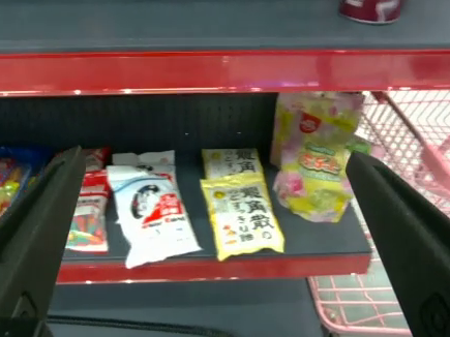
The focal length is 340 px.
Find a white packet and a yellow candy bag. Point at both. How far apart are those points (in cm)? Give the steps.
White packet: at (153, 217), depth: about 61.2 cm
Yellow candy bag: at (245, 224), depth: about 62.3 cm
Gap in the image plane: about 16.8 cm
Depth gap = 62.3 - 61.2 = 1.1 cm
Total distance = sqrt(gap in the image plane^2 + depth gap^2) = sqrt(16.8^2 + 1.1^2) = 16.8 cm
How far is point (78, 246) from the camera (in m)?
0.604
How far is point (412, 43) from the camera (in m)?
0.317
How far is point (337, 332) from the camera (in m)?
0.887
